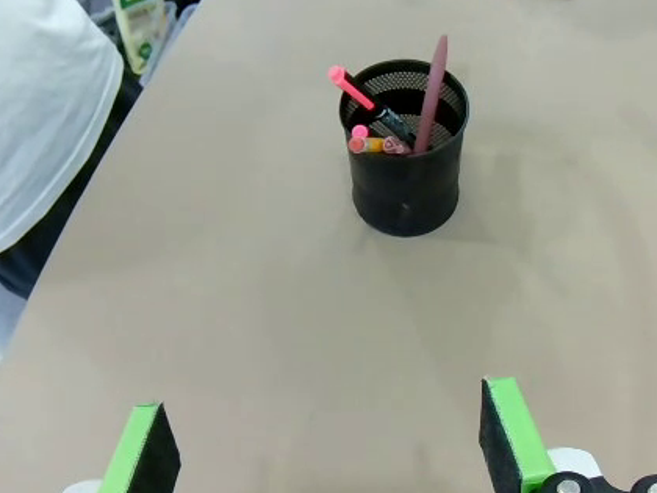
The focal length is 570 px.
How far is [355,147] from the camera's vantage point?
1.102ft

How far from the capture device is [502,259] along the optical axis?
0.401 metres

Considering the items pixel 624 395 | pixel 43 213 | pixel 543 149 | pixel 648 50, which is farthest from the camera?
pixel 43 213

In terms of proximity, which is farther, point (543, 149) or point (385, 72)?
point (543, 149)

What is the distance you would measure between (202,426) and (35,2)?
467 millimetres

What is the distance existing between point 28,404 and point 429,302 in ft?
1.046

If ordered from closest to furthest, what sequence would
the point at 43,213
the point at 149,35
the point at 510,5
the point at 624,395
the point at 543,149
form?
the point at 624,395 → the point at 543,149 → the point at 510,5 → the point at 43,213 → the point at 149,35

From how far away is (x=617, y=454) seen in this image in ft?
1.066

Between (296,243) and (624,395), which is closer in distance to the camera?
(624,395)

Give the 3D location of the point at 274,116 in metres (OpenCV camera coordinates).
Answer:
(-0.047, -0.115, 0.492)

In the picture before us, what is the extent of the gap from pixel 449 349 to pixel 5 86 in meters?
0.490

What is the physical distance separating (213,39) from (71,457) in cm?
41.9

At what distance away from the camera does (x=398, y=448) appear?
13.78 inches

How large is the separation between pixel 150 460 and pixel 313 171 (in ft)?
1.158

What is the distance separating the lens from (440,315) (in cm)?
38.9

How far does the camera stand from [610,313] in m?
0.370

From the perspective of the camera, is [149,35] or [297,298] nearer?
[297,298]

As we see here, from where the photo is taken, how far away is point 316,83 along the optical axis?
19.83 inches

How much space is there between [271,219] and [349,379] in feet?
0.465

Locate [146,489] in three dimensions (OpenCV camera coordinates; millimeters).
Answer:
(-42, 57, 120)

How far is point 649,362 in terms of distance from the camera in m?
0.350

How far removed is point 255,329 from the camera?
1.317ft

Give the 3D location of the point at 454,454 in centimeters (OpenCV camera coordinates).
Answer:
(8.1, 13.4, 34.3)
